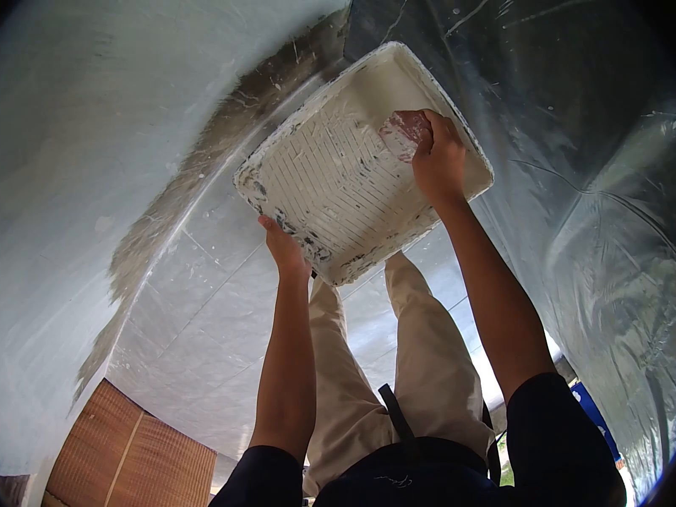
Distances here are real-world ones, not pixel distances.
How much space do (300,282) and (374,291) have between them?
2.309ft

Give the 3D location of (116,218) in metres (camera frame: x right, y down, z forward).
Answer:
(-0.421, -0.071, 0.358)

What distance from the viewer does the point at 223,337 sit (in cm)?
118.0

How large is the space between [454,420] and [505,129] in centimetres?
53.4

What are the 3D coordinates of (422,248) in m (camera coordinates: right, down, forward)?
(0.330, -0.021, 0.981)

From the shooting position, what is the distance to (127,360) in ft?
4.286

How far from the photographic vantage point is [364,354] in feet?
4.099

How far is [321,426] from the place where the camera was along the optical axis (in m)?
0.424

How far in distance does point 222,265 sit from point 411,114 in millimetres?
937

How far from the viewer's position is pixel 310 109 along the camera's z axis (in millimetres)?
360

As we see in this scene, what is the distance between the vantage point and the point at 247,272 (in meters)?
1.015

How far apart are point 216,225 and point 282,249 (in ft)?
2.165

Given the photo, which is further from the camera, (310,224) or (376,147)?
(310,224)

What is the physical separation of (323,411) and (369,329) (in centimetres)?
72.4

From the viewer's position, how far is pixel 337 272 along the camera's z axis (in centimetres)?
48.8

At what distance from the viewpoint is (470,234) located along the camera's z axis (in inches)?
11.51

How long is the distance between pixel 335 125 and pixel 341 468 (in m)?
0.595

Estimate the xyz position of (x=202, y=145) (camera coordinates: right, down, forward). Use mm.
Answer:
(-310, -254, 507)

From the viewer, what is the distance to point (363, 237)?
466mm
